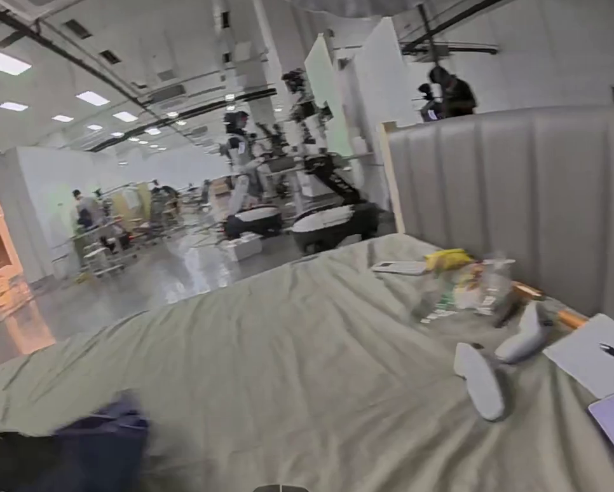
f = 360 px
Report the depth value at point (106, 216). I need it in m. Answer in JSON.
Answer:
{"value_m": 6.023}
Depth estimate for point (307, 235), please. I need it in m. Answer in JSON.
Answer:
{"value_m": 2.864}
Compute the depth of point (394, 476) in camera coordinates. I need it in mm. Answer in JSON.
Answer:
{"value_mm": 321}
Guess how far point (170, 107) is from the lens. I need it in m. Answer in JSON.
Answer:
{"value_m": 7.267}
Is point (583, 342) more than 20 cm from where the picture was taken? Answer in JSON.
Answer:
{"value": true}
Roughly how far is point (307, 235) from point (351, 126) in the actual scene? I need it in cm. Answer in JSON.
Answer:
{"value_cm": 176.0}
